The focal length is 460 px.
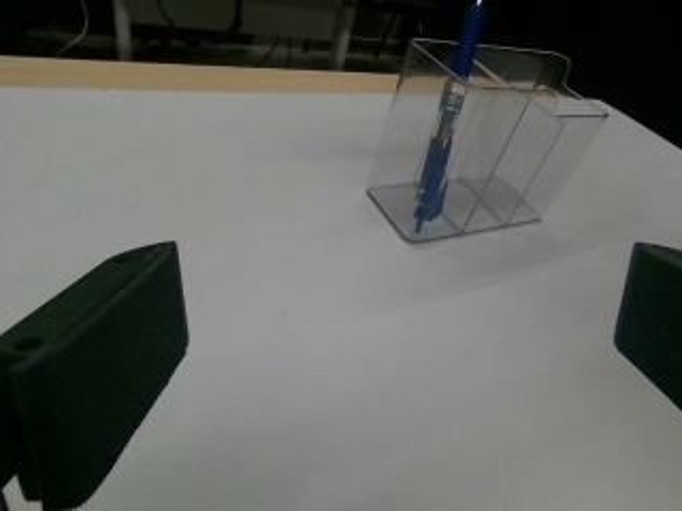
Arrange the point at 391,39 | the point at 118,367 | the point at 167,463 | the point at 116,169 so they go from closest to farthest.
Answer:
the point at 118,367
the point at 167,463
the point at 116,169
the point at 391,39

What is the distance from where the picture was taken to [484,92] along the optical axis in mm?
219

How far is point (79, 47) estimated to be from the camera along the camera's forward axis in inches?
67.25

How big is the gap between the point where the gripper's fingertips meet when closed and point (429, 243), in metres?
0.177

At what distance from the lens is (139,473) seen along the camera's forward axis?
157 mm

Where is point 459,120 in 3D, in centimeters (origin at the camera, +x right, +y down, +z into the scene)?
(5.9, -6.8, 22.7)

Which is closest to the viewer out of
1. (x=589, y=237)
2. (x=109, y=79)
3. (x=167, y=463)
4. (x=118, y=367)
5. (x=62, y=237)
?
(x=118, y=367)

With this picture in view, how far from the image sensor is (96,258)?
0.726 feet

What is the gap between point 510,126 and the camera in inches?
9.55

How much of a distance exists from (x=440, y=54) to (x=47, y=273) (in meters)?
0.227

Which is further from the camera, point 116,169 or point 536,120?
point 116,169

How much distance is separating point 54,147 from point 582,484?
323 millimetres

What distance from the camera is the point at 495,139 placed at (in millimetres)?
244

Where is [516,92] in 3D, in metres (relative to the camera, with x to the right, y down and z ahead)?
(0.088, -0.082, 0.225)

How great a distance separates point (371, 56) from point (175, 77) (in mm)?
2100

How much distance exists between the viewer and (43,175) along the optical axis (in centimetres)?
25.7

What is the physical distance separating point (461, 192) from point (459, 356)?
0.321ft

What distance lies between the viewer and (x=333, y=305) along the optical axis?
0.230 meters

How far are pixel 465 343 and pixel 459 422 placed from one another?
0.046 m

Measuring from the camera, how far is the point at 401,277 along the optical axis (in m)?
0.255

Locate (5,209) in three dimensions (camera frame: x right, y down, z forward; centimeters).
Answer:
(-16.2, -2.2, 23.2)

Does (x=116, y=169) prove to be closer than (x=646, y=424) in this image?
No

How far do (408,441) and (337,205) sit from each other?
0.513 ft

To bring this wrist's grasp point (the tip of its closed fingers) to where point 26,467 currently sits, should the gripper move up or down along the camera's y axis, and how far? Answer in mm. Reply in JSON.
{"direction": "down", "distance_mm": 21}

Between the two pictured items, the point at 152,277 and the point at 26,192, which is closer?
the point at 152,277

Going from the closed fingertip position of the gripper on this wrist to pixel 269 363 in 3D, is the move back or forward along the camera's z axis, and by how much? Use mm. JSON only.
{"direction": "forward", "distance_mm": 87}

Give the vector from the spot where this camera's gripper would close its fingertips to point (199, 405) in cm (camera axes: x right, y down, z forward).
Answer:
(-7.1, 5.1, 6.6)
